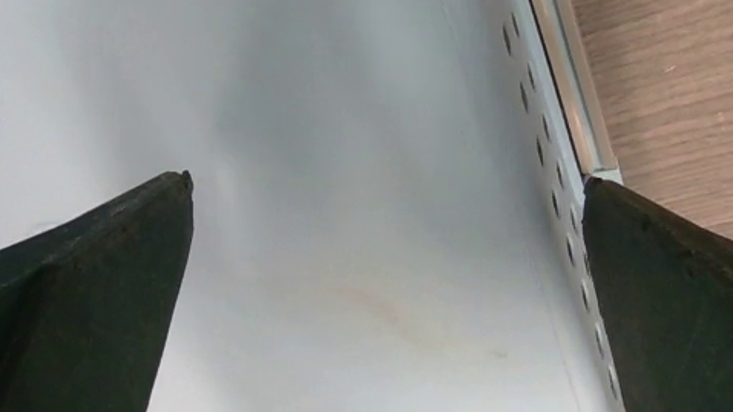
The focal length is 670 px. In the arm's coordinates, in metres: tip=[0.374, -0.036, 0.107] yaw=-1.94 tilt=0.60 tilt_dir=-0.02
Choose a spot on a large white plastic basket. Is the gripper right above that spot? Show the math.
Large white plastic basket: at (246, 0)
Where the gripper would land: (387, 185)
Offset right in the image ≈ -0.031 m
Offset up in the image ≈ 0.041 m
Image right, in the arm's axes = (cos(yaw), sin(yaw)) = (cos(-1.94), sin(-1.94)) = (-0.361, -0.933)
Image up, in the arm's axes = (-sin(yaw), cos(yaw)) = (0.933, -0.361)
Move = offset right × image right + offset up × image up = -0.031 × (-0.361, -0.933) + 0.041 × (0.933, -0.361) = (0.049, 0.014) m
New position = tip + move = (0.374, -0.036) + (0.049, 0.014) = (0.423, -0.022) m
Distance to move = √(0.049² + 0.014²) = 0.051 m
Lined up (within 0.02 m)? 0.051 ≥ 0.02, so no
